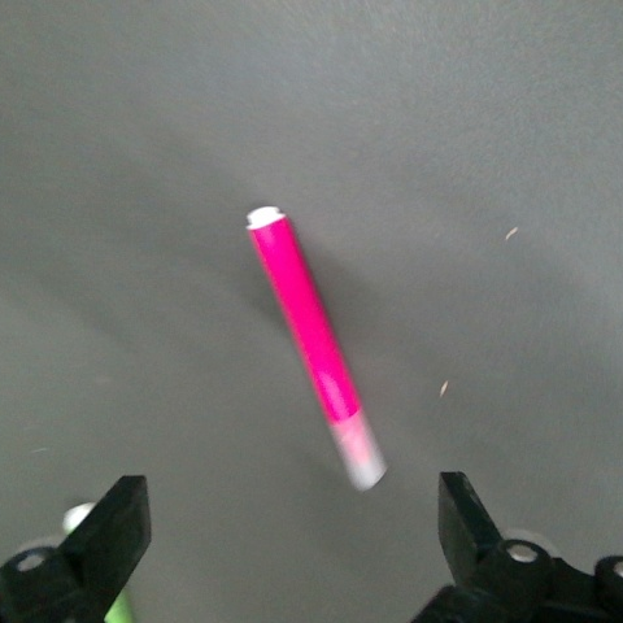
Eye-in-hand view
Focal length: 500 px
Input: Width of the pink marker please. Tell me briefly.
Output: From the image, the width of the pink marker is estimated at 0.7 inches.
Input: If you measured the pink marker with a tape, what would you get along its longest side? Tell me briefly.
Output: At its longest, the pink marker measures roughly 5.6 inches.
